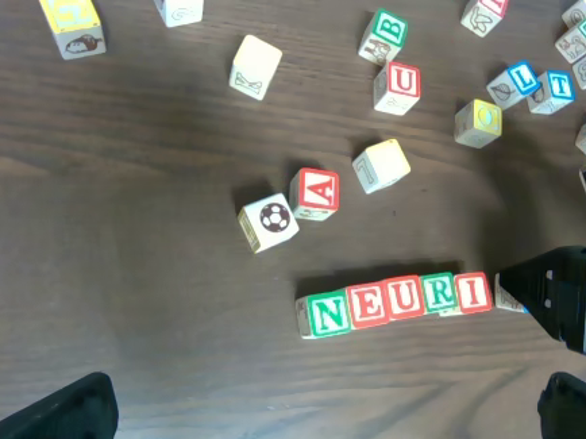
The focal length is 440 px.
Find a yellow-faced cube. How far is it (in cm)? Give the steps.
Location: (478, 116)
Edge pixels: (478, 100), (478, 147)
Size in pixels = 147 − 100 = 47 px
Real size ≈ 4.3 cm
Depth = focal length × real size ÷ size in pixels = 440 × 4.3 ÷ 47 = 40.3 cm
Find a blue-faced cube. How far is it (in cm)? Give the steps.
Location: (554, 96)
Edge pixels: (551, 70), (551, 114)
Size in pixels = 114 − 70 = 44 px
Real size ≈ 4.3 cm
Depth = focal length × real size ÷ size in pixels = 440 × 4.3 ÷ 44 = 43.0 cm
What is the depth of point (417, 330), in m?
0.355
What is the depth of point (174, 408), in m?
0.286
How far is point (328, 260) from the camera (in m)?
0.343
